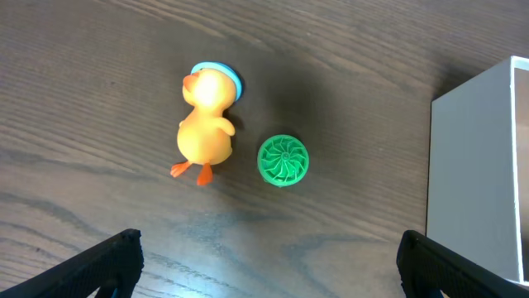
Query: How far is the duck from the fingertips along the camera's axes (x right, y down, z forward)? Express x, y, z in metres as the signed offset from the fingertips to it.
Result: (-0.051, -0.092, 0.160)
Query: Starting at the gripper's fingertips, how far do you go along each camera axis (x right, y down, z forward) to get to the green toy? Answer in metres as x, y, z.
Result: (0.018, -0.029, 0.170)
